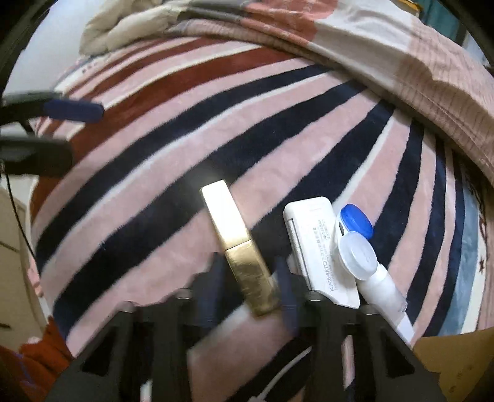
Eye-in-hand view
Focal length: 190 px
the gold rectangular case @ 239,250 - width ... 0.019 meters
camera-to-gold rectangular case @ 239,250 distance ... 0.111 meters
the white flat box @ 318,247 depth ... 0.108 meters
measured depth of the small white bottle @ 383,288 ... 0.094 meters
